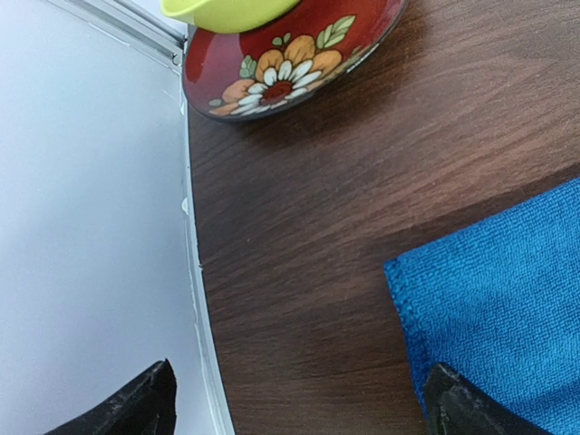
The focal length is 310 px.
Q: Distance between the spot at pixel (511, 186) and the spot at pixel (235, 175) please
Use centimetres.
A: The spot at pixel (235, 175) lies at a distance from the spot at pixel (511, 186) of about 13.3 centimetres.
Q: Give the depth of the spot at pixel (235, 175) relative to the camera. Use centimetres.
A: The z-distance from the camera to the spot at pixel (235, 175) is 16.3 centimetres.
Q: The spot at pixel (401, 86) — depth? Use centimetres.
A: The distance from the camera to the spot at pixel (401, 86) is 12.0 centimetres.
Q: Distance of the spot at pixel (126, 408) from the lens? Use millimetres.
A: The distance from the camera to the spot at pixel (126, 408) is 62 millimetres.
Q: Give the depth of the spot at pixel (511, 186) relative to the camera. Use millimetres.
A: Seen from the camera, the spot at pixel (511, 186) lies at a depth of 92 millimetres.
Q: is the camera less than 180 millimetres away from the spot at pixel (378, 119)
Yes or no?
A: yes
